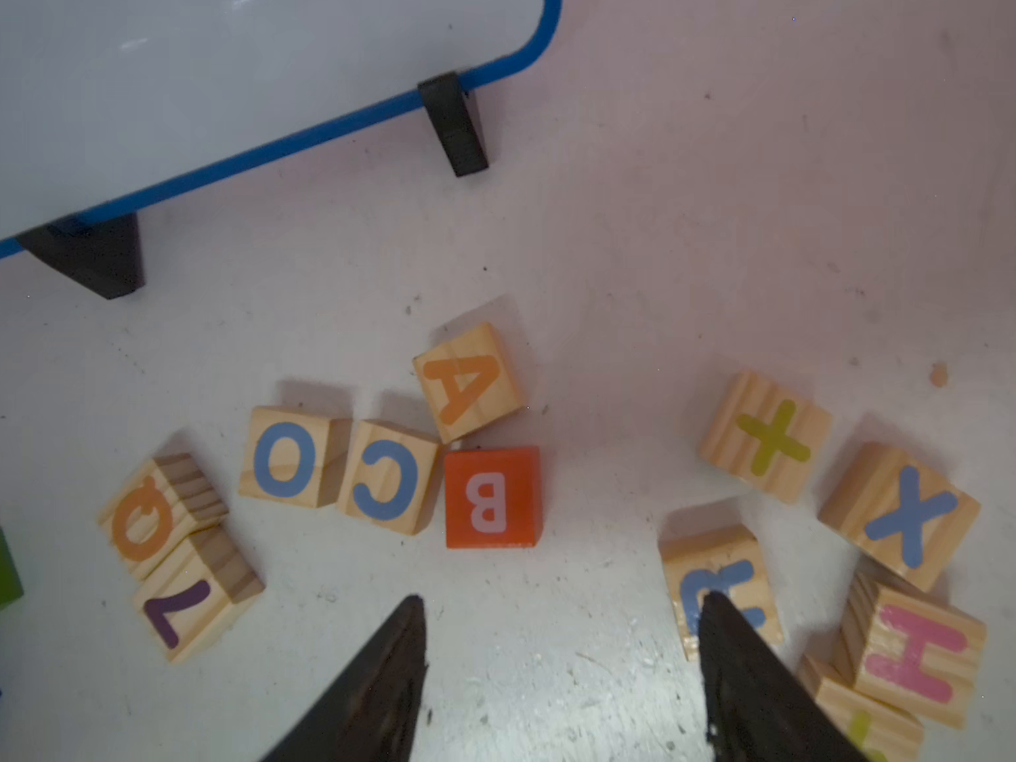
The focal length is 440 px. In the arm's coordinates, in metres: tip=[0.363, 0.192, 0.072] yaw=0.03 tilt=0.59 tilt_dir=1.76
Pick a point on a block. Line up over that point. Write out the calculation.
Block: at (466, 383)
Spot straight below the gripper: (592, 542)
Error right in the image ≈ -0.041 m
Error up in the image ≈ 0.052 m
Image right, in the arm's axes = (cos(yaw), sin(yaw)) = (cos(0.03), sin(0.03)) = (1.000, 0.030)
Image up, in the arm's axes = (-sin(yaw), cos(yaw)) = (-0.030, 1.000)
Move = error right · image right + error up · image up = -0.041 · (1.000, 0.030) + 0.052 · (-0.030, 1.000) = (-0.043, 0.051) m
New position = tip + move = (0.363, 0.192) + (-0.043, 0.051) = (0.320, 0.243) m
Length of the move = √((-0.043)² + 0.051²) = 0.067 m
Already lined up (within 0.02 m)? 0.067 ≥ 0.02, so no
